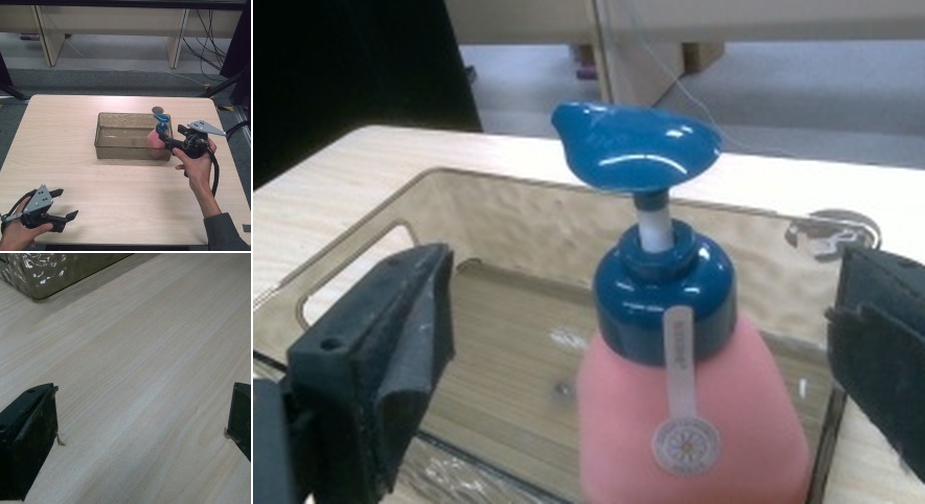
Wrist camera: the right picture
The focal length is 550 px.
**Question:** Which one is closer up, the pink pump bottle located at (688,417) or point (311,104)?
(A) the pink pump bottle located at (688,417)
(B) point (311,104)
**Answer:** A

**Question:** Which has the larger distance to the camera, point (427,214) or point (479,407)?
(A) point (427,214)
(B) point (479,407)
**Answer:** A

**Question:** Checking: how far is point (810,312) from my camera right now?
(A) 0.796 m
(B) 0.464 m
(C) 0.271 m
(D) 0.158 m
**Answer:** C

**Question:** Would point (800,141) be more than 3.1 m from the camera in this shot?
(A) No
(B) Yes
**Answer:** A

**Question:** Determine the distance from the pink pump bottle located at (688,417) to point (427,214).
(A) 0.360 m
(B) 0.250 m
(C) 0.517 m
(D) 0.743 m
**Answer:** B

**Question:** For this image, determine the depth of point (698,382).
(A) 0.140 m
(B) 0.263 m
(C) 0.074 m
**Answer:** A

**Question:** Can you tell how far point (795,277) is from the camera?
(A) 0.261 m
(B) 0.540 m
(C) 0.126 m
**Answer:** A

